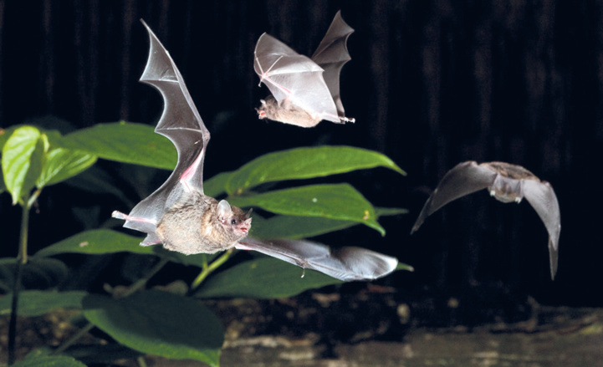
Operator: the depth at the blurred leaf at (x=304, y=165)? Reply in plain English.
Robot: Approximately 0.662 m.
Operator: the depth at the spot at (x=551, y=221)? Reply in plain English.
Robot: Approximately 0.530 m.
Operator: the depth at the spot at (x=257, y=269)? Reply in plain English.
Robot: Approximately 0.783 m.
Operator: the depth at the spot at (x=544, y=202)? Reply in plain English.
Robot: Approximately 0.553 m.
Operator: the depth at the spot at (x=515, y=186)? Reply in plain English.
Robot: Approximately 0.556 m.
